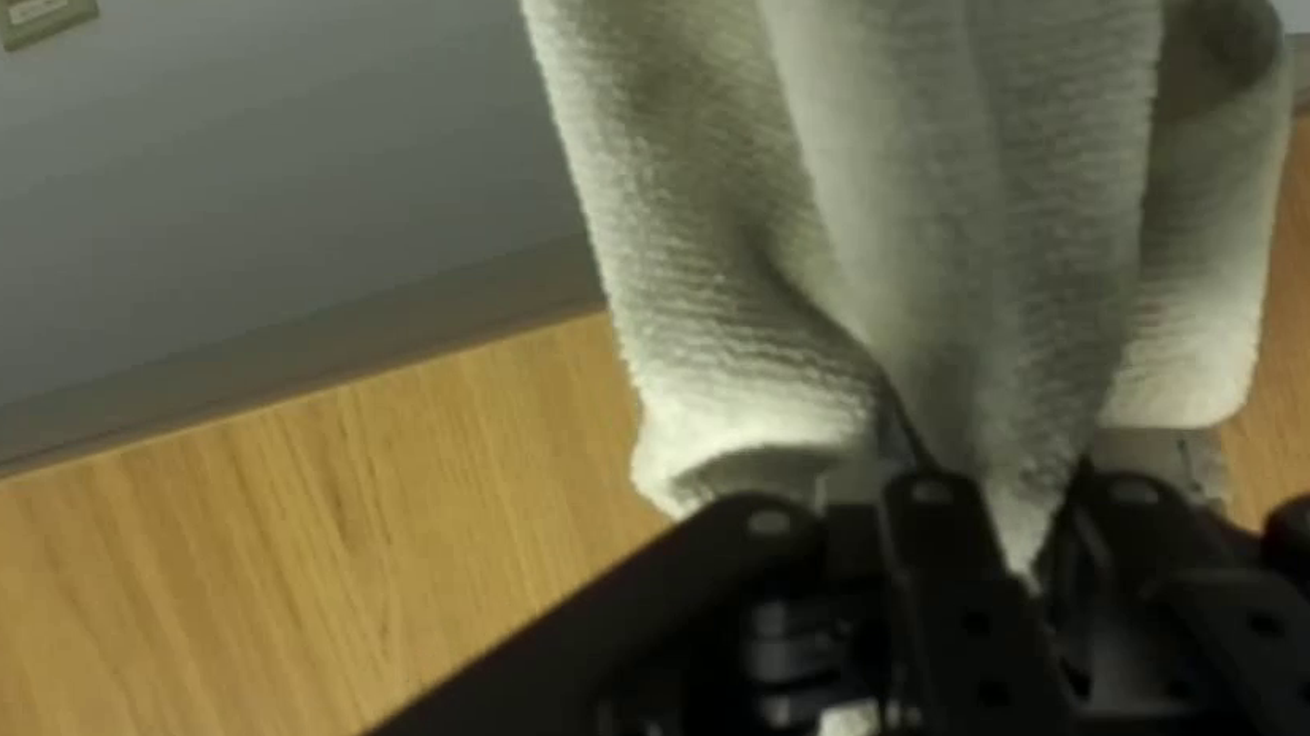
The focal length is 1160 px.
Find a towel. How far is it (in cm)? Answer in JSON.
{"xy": [925, 151], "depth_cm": 13.8}
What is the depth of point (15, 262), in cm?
69.3
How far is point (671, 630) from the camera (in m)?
0.103
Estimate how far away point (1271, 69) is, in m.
0.143
